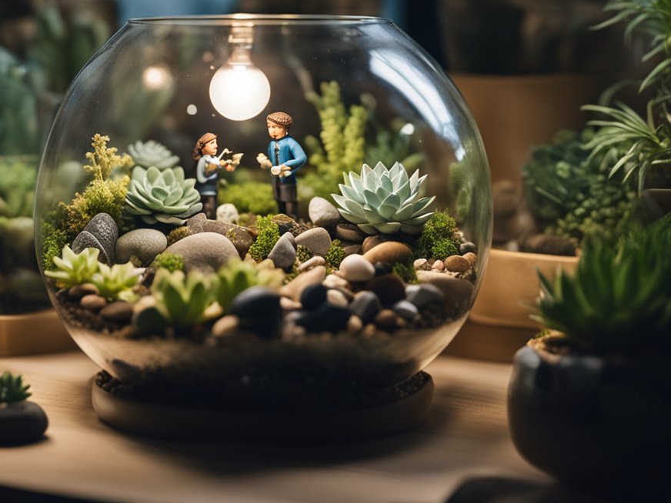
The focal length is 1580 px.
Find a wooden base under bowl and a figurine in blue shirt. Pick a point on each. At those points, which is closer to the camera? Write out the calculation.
Wooden base under bowl: at (262, 422), depth ≈ 82.5 cm
Figurine in blue shirt: at (283, 161), depth ≈ 91.0 cm
Compare the depths: 82.5 < 91.0
Closer to the camera: wooden base under bowl
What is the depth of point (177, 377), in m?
0.83
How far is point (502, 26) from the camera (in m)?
1.07
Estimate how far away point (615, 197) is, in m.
0.95
